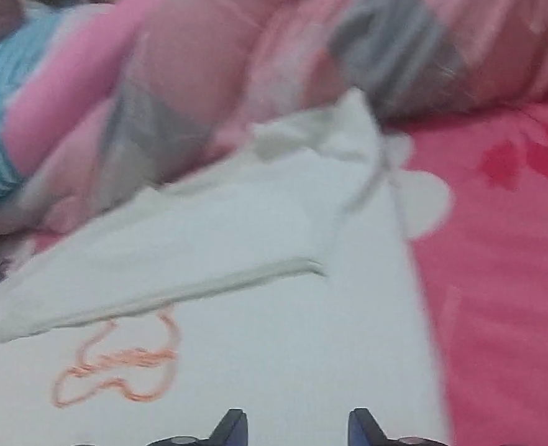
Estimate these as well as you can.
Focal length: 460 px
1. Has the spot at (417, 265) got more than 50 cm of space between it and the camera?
No
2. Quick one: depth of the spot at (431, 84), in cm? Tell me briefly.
It's roughly 41.9 cm from the lens.
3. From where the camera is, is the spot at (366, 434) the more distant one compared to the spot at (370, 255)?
No
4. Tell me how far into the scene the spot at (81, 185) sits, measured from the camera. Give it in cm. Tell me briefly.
Somewhere near 63.2 cm.
